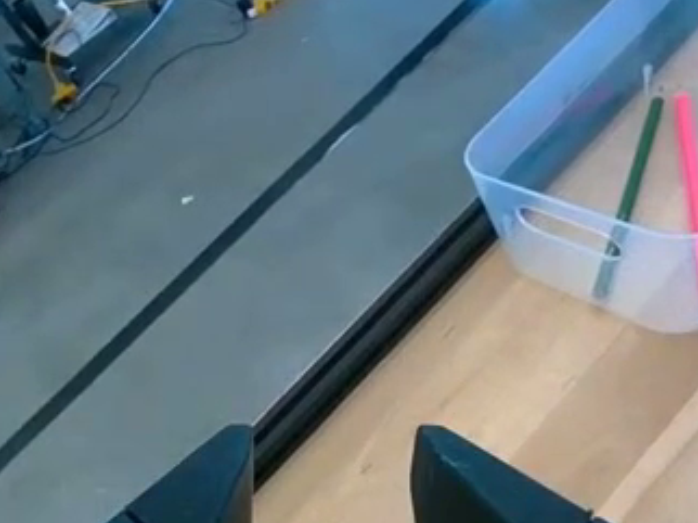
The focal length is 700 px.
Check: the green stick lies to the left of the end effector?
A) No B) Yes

A)

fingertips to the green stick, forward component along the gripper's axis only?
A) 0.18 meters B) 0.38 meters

B)

